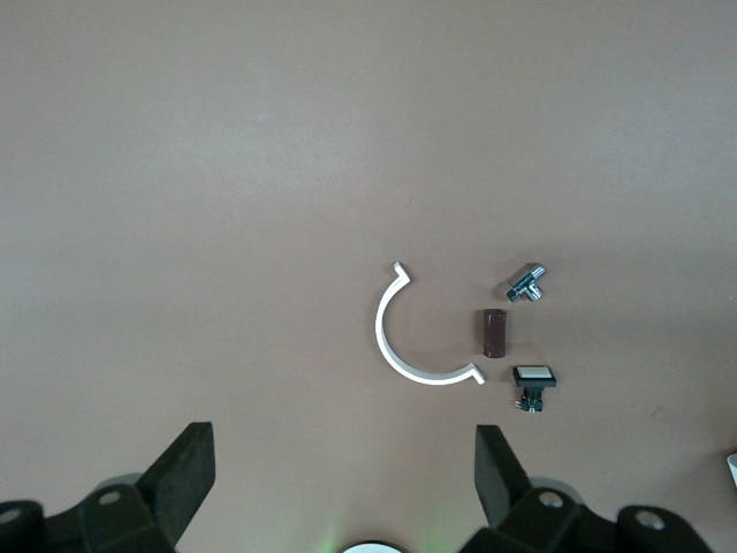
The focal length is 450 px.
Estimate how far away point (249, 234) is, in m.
0.617
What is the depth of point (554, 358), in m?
0.609
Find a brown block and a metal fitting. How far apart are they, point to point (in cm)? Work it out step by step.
Brown block: pixel (494, 333), depth: about 58.6 cm
Metal fitting: pixel (527, 281), depth: about 57.5 cm
Gap in the image plane: about 7.9 cm
Depth gap = 58.6 - 57.5 = 1.1 cm
Distance = sqrt(gap in the image plane^2 + depth gap^2) = sqrt(7.9^2 + 1.1^2) = 8.0 cm
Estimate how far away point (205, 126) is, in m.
0.594
